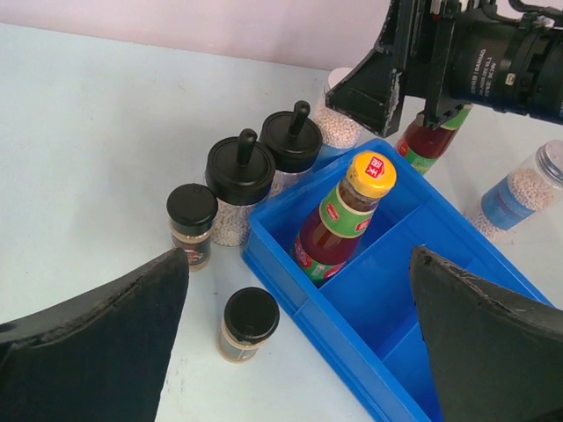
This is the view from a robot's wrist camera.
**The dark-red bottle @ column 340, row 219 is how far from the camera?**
28.6 cm

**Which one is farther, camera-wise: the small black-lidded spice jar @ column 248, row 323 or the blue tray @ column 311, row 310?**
the blue tray

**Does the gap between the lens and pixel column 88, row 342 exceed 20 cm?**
no

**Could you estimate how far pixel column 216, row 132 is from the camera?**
49.5 cm

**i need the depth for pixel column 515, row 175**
42.6 cm

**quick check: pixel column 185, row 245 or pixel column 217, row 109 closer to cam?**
pixel column 185, row 245

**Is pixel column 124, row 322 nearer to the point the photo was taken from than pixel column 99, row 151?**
yes

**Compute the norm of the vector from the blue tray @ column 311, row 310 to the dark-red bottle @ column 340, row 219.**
10.4 cm

